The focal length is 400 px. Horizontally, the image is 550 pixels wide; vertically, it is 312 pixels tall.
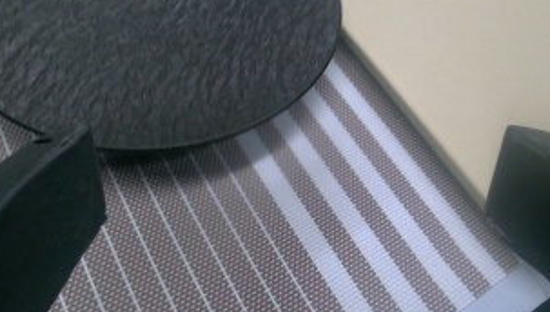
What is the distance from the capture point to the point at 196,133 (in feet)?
0.592

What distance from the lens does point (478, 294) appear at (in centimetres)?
18.0

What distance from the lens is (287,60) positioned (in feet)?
0.691

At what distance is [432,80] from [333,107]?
67 millimetres

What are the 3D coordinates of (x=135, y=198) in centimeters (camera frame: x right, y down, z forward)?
(-6.5, 2.0, 18.2)

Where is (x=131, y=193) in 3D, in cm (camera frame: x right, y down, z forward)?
(-6.7, 1.8, 18.3)

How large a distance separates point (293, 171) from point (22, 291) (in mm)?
146

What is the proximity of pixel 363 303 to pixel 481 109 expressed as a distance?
0.449ft

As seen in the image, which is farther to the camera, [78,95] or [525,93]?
[525,93]

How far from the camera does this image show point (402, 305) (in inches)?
6.81

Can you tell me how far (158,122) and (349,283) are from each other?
0.375 ft

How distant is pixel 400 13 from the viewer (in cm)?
26.4

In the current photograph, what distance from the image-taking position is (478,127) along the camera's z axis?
0.225 metres

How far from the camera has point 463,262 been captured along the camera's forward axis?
18.7 centimetres

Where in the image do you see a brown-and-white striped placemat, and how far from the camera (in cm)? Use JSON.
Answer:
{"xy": [249, 276], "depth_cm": 17.1}

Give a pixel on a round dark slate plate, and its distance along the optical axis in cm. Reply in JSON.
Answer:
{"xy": [138, 44], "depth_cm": 21.1}

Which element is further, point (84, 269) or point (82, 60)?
point (82, 60)

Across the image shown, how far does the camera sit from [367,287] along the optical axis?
0.175 metres

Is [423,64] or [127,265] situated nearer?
[127,265]
